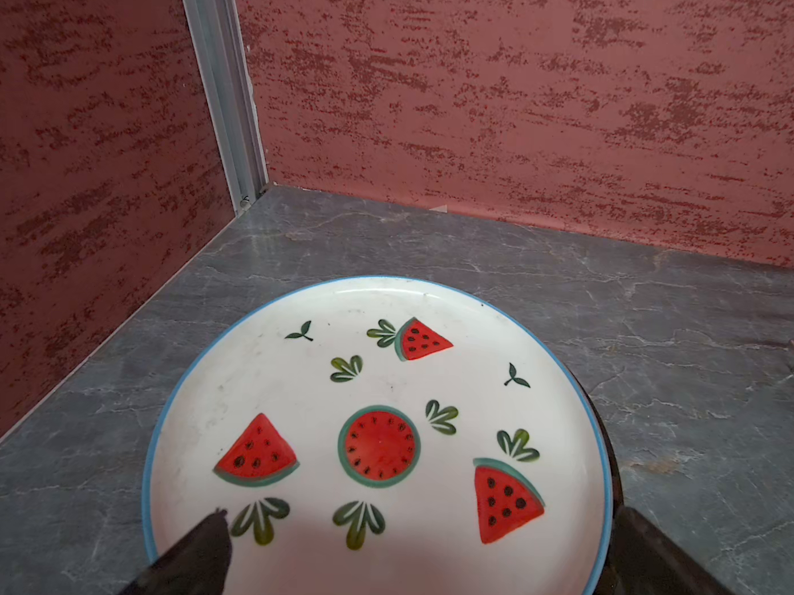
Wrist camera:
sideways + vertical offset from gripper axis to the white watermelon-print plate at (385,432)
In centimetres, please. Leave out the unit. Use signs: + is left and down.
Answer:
1.6, 5.0
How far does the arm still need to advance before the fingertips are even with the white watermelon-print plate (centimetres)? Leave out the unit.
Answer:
8.7
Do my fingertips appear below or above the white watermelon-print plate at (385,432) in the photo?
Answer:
below
